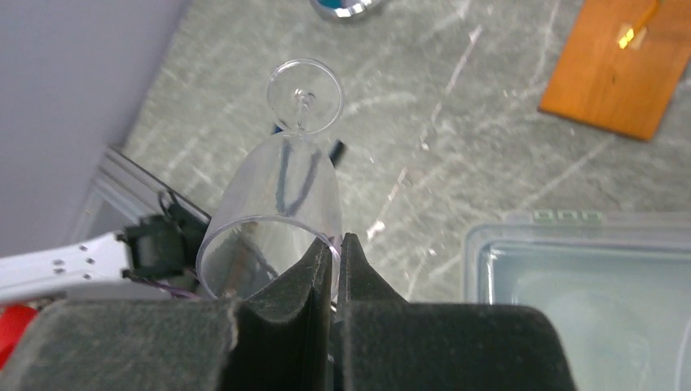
- range the surface at <71, 68> to the surface at <401, 28>: 530mm
- closer to camera (the surface at <503, 120> vs the surface at <325, 48>): the surface at <503, 120>
- the surface at <143, 164> → the surface at <325, 48> length: 401mm
